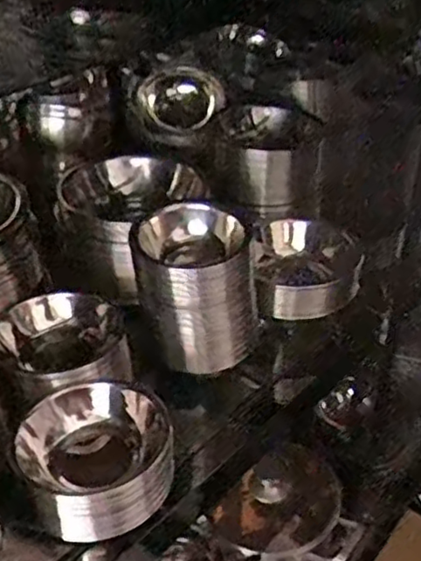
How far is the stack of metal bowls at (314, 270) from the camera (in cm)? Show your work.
Edges: (253, 263), (363, 263)
Actual size ≈ 13.4 cm
Size in pixels = 363 − 253 = 110 px
Focal length ≈ 660 px
Distance from the camera = focal length × actual size ÷ size in pixels = 660 × 13.4 ÷ 110 = 80.4 cm
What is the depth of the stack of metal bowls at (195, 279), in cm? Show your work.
Edges: (194, 202), (194, 375)
Actual size ≈ 18.3 cm
Size in pixels = 375 − 202 = 173 px
Distance from the camera = focal length × actual size ÷ size in pixels = 660 × 18.3 ÷ 173 = 69.8 cm
